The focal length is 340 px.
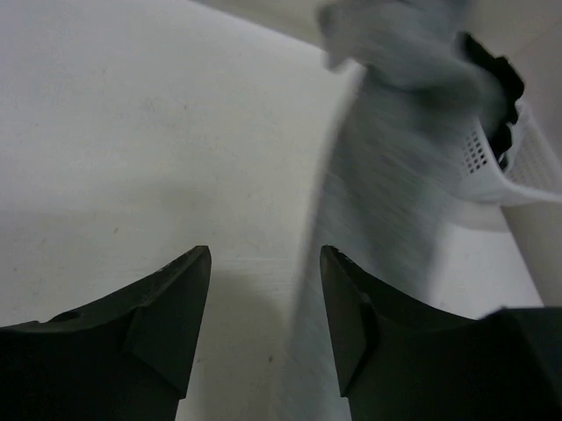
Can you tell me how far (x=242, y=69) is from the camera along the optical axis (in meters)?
0.48

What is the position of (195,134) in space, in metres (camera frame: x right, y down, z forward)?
(-0.091, -0.093, 0.394)

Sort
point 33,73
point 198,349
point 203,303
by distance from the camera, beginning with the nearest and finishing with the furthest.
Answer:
point 203,303
point 198,349
point 33,73

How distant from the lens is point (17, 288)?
25.6 centimetres

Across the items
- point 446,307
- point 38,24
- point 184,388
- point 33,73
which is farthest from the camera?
point 446,307

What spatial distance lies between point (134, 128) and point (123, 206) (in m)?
0.09

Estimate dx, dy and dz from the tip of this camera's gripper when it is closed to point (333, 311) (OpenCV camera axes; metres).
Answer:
(0.025, 0.017, -0.030)

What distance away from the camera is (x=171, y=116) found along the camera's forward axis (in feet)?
1.28

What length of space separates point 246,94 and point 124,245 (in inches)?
10.43

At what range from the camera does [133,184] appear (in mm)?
334

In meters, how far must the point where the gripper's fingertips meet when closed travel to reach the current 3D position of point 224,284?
0.20

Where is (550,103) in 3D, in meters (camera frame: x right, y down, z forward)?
(0.545, -0.222, 0.670)

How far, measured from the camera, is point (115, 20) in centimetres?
40.7

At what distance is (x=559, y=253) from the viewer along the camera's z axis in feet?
2.09

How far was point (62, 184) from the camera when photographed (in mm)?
302

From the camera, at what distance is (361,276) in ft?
0.34

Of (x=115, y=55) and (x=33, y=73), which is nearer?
(x=33, y=73)

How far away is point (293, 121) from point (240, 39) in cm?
15.2

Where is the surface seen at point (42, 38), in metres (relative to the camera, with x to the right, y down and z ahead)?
(-0.240, -0.184, 0.351)

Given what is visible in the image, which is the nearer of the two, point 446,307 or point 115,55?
point 115,55

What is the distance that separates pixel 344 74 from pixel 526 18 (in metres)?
0.37

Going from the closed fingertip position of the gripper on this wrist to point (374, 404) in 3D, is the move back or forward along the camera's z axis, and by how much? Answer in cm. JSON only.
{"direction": "back", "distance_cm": 7.3}

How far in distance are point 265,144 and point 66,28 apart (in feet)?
0.83

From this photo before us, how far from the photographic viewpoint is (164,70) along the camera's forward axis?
0.41 metres

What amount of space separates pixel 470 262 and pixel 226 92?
0.46 meters

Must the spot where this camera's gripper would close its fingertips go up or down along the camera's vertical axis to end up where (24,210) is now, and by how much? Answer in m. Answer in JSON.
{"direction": "up", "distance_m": 0.021}

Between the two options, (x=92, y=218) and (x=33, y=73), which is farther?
(x=33, y=73)
